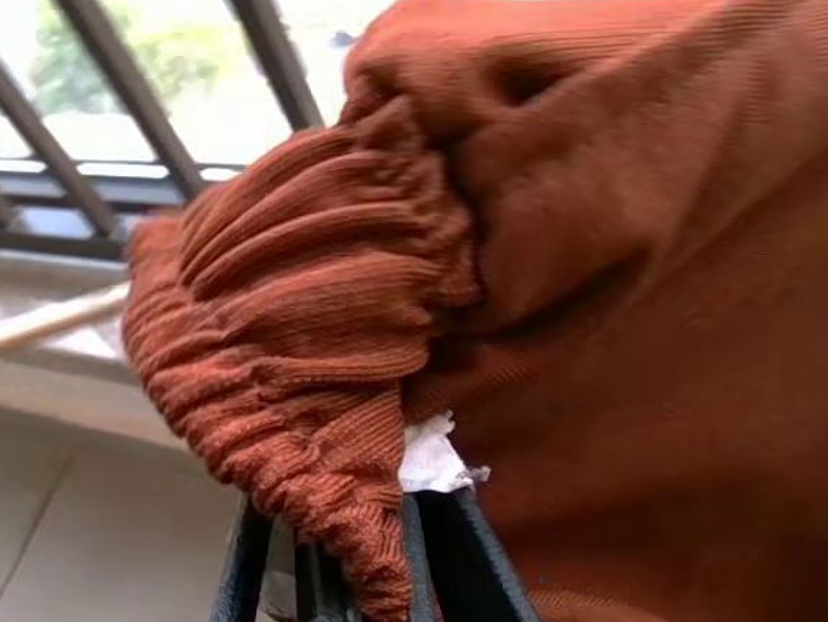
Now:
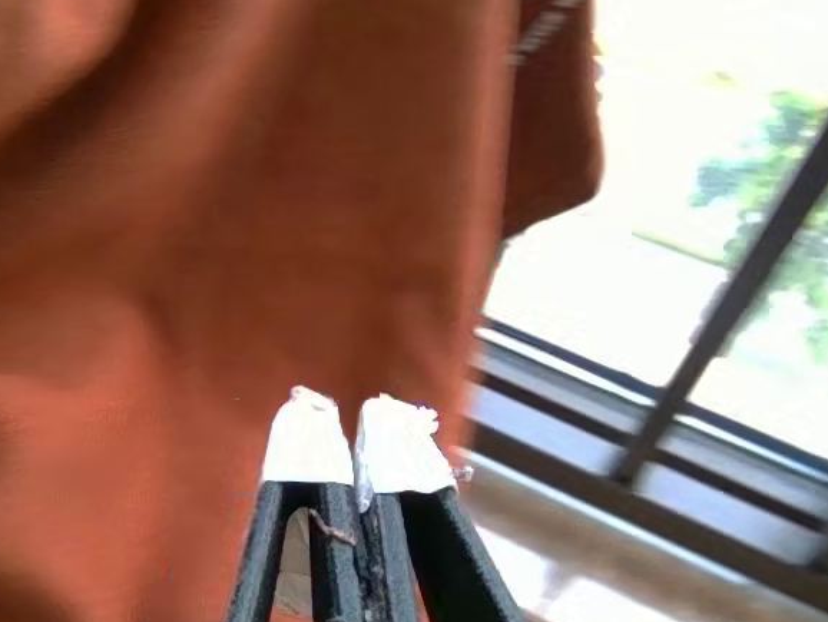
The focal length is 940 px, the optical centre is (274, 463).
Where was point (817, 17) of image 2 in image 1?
out of view
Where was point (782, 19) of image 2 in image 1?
out of view
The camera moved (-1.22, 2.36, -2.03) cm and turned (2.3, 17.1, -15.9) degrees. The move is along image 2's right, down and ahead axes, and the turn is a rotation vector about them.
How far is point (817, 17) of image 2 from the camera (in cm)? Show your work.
Match in image 1: out of view, so can't triangulate
Depth by eye ≈ 39.4 cm
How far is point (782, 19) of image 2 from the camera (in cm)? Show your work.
Match in image 1: out of view, so can't triangulate
Depth by eye ≈ 40.1 cm
